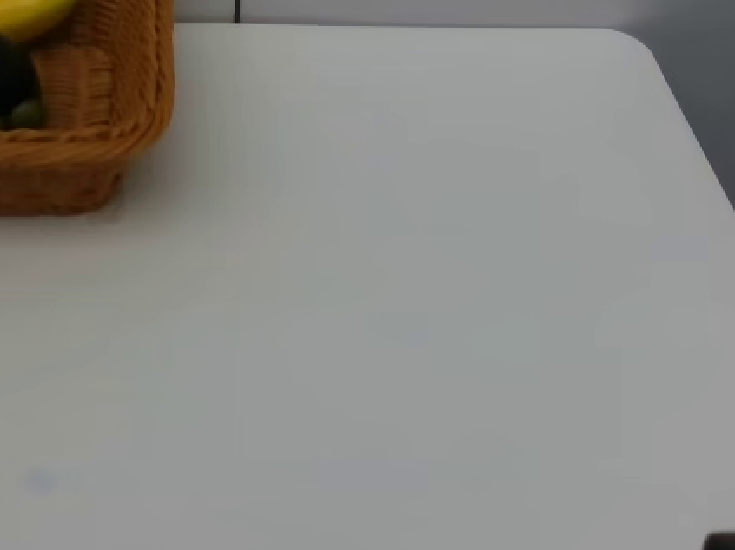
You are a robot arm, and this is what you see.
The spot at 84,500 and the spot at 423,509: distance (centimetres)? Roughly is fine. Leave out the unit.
14
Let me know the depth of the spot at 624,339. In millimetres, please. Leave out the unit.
512
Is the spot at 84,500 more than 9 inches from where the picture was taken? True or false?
True.
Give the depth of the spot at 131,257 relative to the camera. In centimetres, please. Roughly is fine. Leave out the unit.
51
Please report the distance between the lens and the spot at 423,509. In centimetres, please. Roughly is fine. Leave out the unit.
43
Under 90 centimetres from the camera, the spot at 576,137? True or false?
True.
